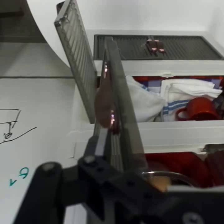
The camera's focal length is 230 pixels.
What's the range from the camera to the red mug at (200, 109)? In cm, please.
58 cm

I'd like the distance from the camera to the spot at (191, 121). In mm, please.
421 mm

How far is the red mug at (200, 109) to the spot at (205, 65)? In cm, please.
13 cm

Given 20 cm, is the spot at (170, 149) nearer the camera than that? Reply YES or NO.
NO

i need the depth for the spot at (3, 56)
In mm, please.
1281 mm

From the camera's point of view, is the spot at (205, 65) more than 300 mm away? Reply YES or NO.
YES

